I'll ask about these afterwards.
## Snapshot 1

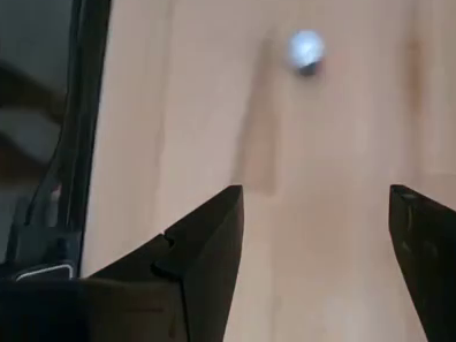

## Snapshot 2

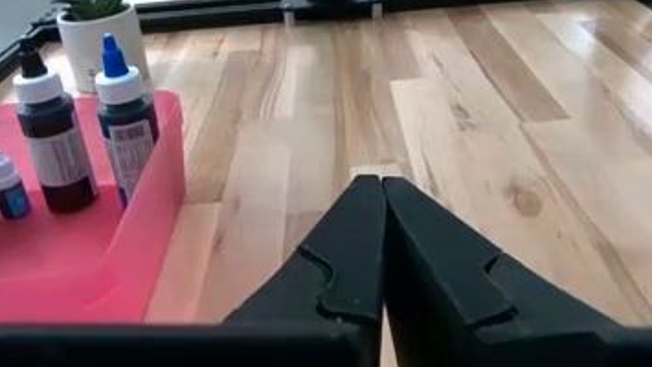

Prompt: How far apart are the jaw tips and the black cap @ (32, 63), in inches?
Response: 13.6

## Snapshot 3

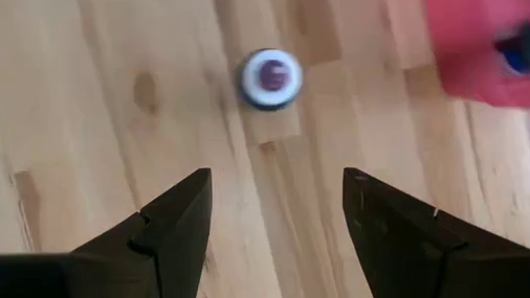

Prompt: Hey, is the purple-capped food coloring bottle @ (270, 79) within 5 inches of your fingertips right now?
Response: Yep.

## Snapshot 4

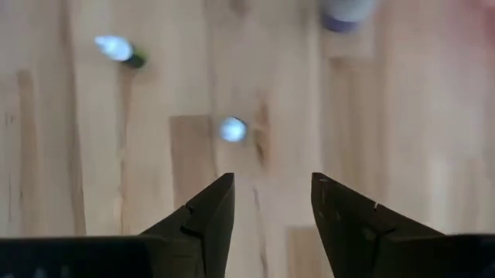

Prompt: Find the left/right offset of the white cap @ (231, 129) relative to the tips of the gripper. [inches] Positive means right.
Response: -1.0

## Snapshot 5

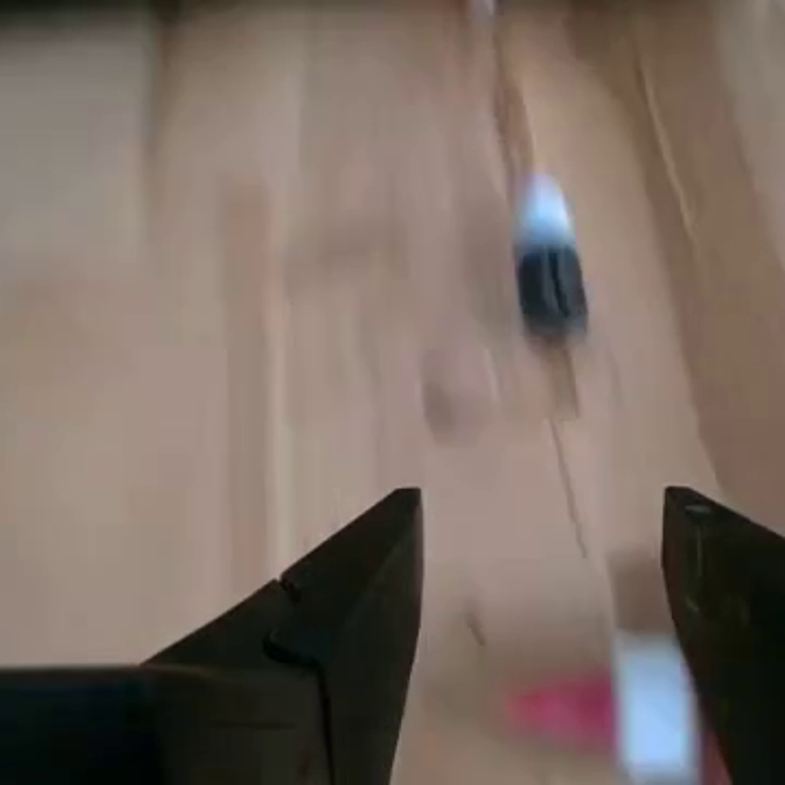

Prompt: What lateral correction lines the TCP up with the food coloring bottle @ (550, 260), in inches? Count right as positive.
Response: +0.3

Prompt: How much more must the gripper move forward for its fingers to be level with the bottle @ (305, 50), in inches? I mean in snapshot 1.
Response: 4.9

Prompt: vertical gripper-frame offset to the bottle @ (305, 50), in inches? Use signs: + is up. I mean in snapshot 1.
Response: +1.0

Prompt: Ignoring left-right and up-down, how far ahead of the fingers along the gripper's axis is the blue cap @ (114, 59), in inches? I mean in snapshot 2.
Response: 10.3

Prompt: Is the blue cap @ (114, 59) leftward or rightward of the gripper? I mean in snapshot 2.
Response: left

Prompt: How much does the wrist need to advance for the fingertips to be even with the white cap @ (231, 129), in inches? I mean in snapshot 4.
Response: 3.0

